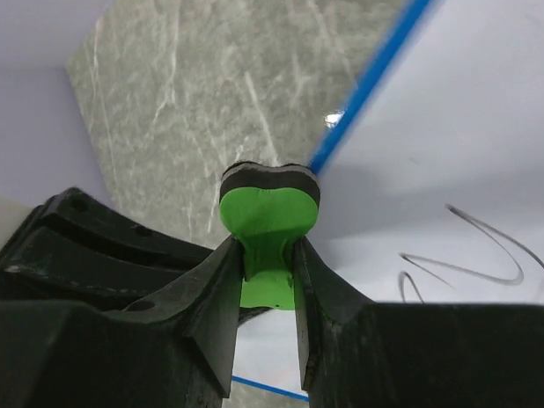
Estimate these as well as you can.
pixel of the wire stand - Wire stand not visible.
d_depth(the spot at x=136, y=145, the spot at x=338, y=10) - 29.2 cm.
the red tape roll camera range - Can't see any red tape roll.
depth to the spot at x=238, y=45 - 33.9 cm.
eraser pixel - x=270, y=210
